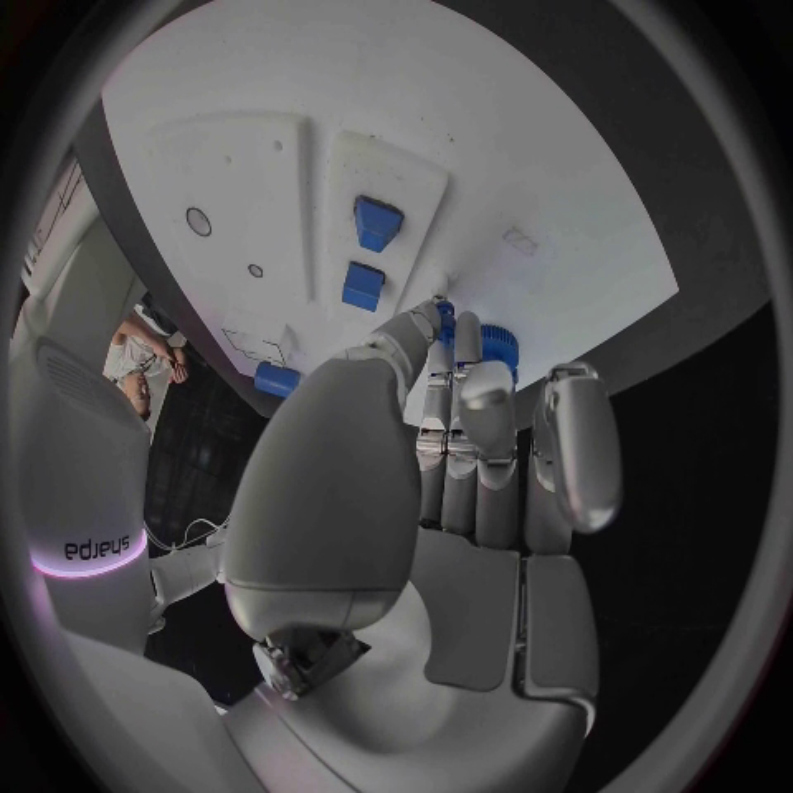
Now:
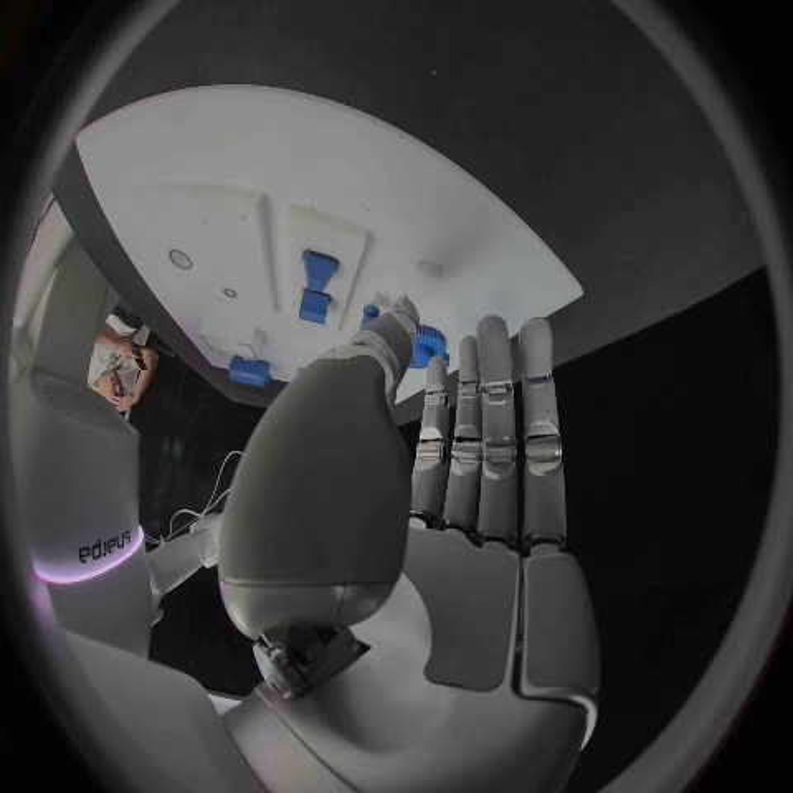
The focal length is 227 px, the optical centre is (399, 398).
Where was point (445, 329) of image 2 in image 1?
[518, 333]
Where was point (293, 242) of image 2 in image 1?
[342, 184]
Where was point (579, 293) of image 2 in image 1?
[674, 290]
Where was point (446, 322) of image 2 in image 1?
[523, 324]
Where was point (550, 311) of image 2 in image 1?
[642, 314]
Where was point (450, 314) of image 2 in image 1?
[528, 313]
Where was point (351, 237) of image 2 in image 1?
[425, 175]
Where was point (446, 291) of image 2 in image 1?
[534, 278]
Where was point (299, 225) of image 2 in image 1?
[355, 155]
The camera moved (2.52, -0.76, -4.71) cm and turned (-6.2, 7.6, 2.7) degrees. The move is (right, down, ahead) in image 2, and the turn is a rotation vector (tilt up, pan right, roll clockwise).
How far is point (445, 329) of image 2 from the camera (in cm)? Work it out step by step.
In image 1: (518, 333)
Lens distortion: too large to triangulate
Estimated depth ≈ 20.8 cm
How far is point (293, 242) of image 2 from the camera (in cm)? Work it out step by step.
In image 1: (342, 184)
Lens distortion: too large to triangulate
Estimated depth ≈ 11.6 cm
